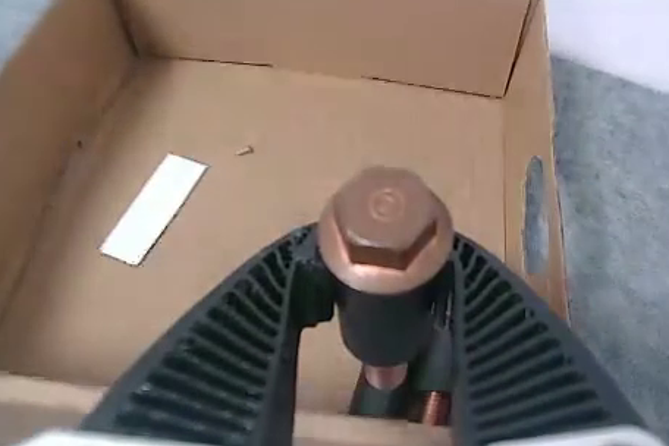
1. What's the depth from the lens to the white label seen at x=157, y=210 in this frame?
27 centimetres
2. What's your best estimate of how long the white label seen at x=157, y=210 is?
5 centimetres
